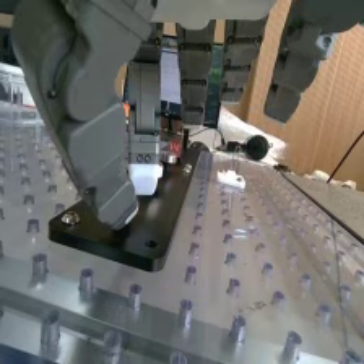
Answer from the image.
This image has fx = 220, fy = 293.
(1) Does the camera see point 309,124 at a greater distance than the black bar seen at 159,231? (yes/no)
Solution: yes
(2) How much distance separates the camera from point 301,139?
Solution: 8.5 feet
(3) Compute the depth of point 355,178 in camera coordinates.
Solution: 8.8 feet
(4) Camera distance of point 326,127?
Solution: 8.5 feet
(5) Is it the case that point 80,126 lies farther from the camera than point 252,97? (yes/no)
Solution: no
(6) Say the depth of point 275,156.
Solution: 4.0 feet
